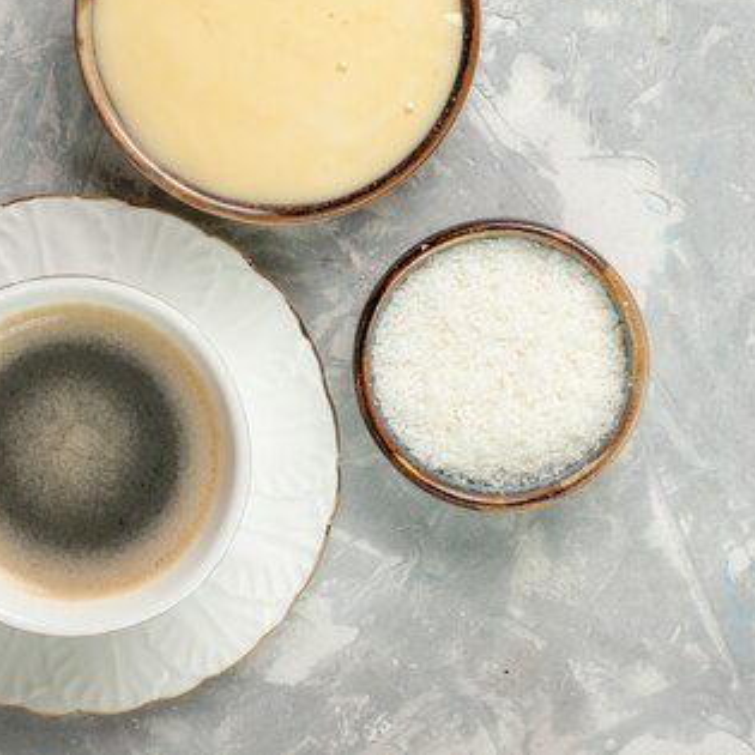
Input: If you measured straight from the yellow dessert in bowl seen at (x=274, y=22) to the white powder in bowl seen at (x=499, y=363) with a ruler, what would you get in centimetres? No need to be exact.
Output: About 11 cm.
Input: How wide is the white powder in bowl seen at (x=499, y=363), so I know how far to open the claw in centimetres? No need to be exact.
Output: About 7 cm.
